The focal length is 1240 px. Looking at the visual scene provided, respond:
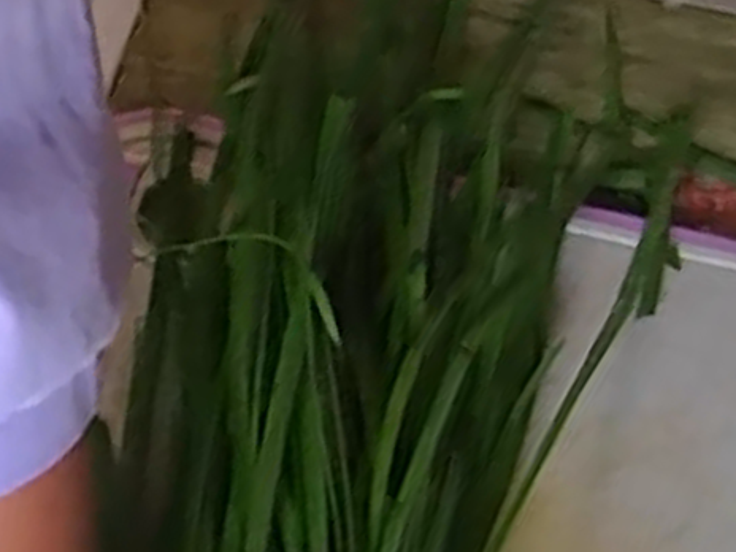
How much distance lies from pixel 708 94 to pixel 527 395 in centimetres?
12.4

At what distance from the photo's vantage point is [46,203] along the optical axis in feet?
0.794

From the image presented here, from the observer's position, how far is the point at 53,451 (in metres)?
0.292

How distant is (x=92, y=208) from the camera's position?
254 millimetres

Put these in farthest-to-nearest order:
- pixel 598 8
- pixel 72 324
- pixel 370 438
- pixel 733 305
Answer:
pixel 598 8, pixel 733 305, pixel 370 438, pixel 72 324

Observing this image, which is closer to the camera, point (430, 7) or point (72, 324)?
point (72, 324)

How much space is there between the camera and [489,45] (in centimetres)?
43.5

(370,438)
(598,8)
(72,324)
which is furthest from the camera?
(598,8)

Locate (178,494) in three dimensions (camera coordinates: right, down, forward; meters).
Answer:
(-0.057, 0.065, 0.373)

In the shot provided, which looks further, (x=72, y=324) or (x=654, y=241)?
(x=654, y=241)

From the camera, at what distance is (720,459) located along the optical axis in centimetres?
37.2

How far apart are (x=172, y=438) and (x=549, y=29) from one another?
0.624ft

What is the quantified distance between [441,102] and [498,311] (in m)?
0.080

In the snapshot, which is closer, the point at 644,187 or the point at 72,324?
the point at 72,324

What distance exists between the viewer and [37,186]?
23.9 centimetres

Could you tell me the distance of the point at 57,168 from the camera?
0.799 ft

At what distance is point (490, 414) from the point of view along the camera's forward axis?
375mm

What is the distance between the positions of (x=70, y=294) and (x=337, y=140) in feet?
0.468

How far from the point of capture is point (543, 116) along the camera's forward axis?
423 millimetres

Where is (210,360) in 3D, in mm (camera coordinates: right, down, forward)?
(-49, 26, 383)

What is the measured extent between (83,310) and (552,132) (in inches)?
8.10

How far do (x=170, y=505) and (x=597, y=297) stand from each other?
0.481ft

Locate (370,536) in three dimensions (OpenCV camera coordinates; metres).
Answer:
(0.001, 0.072, 0.344)
